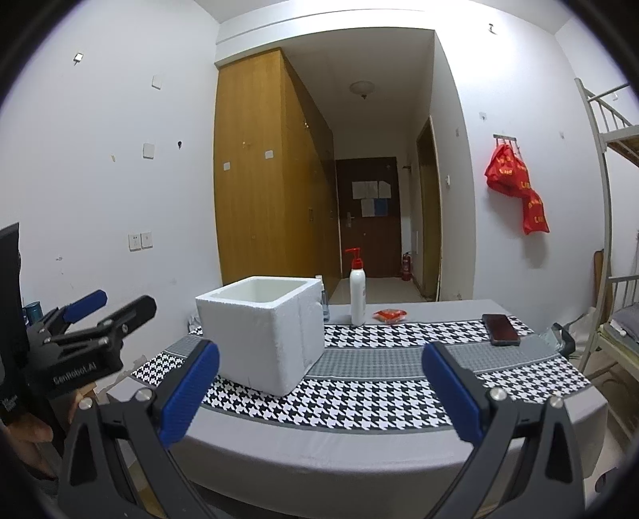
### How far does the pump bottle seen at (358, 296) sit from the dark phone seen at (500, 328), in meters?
It's about 0.385 meters.

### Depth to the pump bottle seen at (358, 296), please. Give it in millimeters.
About 613 millimeters.

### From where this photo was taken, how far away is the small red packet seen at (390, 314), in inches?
It's about 24.7 inches away.

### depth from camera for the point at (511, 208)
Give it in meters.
1.209 meters.

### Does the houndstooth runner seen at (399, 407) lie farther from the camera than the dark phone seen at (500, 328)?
no

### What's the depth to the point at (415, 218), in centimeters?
The camera is 342.0 centimeters from the point at (415, 218).

